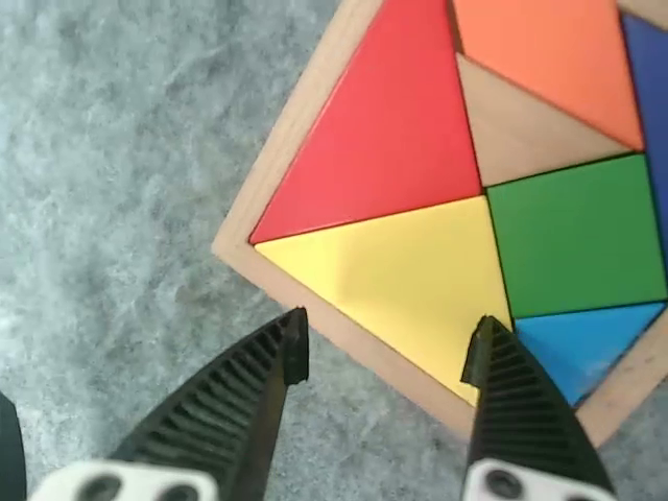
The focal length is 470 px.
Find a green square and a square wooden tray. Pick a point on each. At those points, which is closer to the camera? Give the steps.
Green square: at (579, 235), depth: about 12.3 cm
Square wooden tray: at (273, 172), depth: about 15.0 cm
Comparison: 12.3 < 15.0
Closer to the camera: green square
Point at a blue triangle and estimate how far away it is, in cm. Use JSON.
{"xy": [585, 338], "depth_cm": 12.6}
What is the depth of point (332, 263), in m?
0.148
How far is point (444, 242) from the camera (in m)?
0.137
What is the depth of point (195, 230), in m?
0.172
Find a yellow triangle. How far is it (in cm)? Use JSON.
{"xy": [402, 276], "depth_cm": 14.2}
